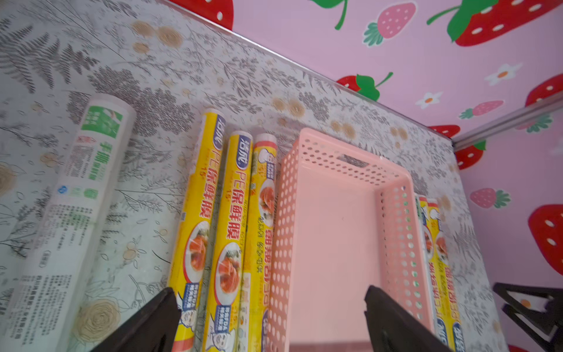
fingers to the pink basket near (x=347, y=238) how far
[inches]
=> Something like 12.2 in.
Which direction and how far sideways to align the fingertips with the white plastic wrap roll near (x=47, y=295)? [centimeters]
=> Best guess: 19.9 cm left.
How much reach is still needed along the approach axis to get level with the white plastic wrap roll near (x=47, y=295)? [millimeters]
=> The white plastic wrap roll near (x=47, y=295) is 49 mm ahead.
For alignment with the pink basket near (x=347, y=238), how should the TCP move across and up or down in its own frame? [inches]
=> Aligning the claw with the pink basket near (x=347, y=238) in the gripper frame takes 5.3 in right and 6.6 in down.
